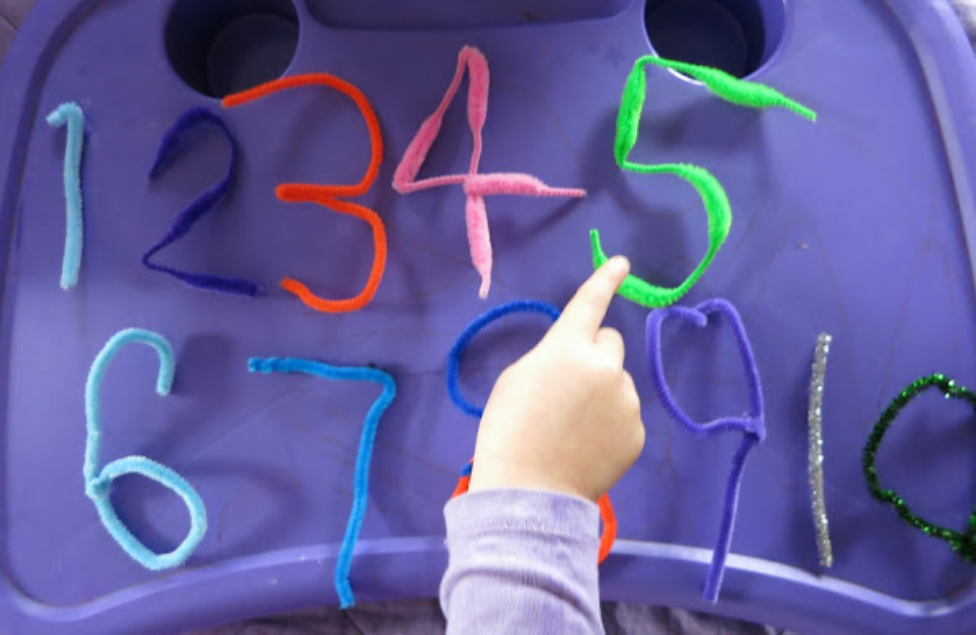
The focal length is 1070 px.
**Question:** What is the depth separation between the purple pipe cleaner @ column 716, row 426 and pixel column 236, row 56, the farther of the two?
**Answer:** Looks like 10.1 centimetres.

**Question:** If I'm looking through this camera, how far away is the pipe cleaner number 5?
**Answer:** Maybe 50.9 centimetres.

**Question:** Give me the depth of the pink pipe cleaner @ column 472, row 177.
**Answer:** I'd say 52.1 centimetres.

**Question:** I need to know if pixel column 164, row 225 is closer than 24 centimetres to the camera. (yes/no)
**Answer:** No.

**Question:** Tell me how far into the scene pixel column 973, row 67 sits, measured from the camera.
**Answer:** Its depth is about 52.1 centimetres.

**Question:** What's the 3D distance the purple pipe cleaner @ column 716, row 426 to the pipe cleaner number 5 @ column 685, row 171?
**Answer:** 12.2 centimetres or so.

